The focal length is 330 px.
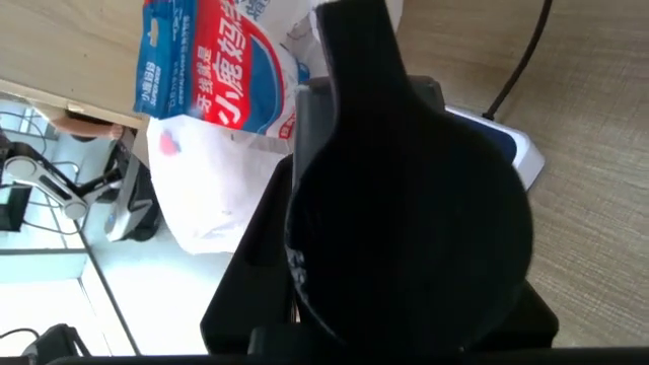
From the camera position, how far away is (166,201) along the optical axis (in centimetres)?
33.9

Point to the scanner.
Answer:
(515, 152)

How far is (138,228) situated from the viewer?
1770 millimetres

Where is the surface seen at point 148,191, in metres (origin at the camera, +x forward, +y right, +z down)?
(1.724, -0.904, 0.059)

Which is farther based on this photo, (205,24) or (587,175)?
(205,24)

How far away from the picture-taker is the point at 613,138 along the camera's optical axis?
0.629 feet

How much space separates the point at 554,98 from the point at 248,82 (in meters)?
0.246

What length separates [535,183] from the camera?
8.26 inches

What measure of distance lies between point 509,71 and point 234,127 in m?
0.227

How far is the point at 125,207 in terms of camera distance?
168.3 centimetres

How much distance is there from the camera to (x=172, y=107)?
260mm

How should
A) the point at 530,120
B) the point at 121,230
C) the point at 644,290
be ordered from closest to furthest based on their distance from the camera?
1. the point at 644,290
2. the point at 530,120
3. the point at 121,230

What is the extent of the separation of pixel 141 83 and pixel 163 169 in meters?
0.112

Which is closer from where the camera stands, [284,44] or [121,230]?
[284,44]

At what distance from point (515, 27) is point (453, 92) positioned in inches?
2.33

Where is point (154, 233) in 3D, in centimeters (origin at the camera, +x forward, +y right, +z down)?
(188.0, -95.2, 30.6)

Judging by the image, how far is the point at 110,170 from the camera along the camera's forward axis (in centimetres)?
178.1

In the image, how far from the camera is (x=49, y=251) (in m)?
2.349
